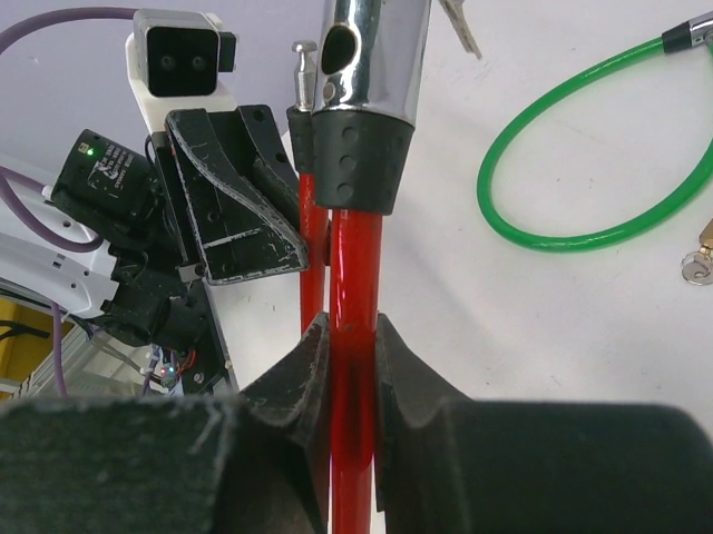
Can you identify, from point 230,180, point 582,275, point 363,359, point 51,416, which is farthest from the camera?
point 582,275

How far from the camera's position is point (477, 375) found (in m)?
0.350

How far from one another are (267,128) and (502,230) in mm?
229

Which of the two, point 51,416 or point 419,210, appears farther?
point 419,210

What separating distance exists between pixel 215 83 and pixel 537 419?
11.37 inches

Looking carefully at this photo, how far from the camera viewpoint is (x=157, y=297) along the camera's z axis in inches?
20.49

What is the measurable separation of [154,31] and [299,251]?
0.485 ft

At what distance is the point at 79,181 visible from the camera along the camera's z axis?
0.285 m

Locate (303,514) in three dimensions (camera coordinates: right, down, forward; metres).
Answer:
(-0.009, 0.041, 0.071)

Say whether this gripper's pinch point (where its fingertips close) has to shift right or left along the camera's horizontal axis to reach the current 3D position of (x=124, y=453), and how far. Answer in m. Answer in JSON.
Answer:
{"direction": "left", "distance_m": 0.016}

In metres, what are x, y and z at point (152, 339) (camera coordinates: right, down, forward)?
(-0.257, 0.087, 0.538)

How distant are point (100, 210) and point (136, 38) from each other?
4.89 inches

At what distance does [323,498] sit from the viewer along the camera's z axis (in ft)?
0.291

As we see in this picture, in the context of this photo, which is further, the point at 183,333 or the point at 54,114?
the point at 54,114

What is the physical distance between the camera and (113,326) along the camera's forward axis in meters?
0.496

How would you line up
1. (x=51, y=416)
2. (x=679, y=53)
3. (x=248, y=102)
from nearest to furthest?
(x=51, y=416)
(x=679, y=53)
(x=248, y=102)

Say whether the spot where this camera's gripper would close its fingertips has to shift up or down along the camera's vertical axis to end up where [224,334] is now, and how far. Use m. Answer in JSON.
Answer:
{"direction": "down", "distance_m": 0.067}

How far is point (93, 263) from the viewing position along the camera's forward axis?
1.403ft

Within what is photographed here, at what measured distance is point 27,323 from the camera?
2633 mm

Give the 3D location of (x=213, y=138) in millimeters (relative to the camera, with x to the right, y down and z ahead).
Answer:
(-81, -73, 240)

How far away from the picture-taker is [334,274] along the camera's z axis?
0.358ft

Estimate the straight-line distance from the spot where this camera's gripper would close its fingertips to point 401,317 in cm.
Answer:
27.5

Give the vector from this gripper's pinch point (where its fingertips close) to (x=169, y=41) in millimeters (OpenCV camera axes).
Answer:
(-103, -144, 88)

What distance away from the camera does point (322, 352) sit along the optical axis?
0.345 feet

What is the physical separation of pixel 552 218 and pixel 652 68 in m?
0.167

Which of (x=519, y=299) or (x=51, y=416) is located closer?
(x=51, y=416)
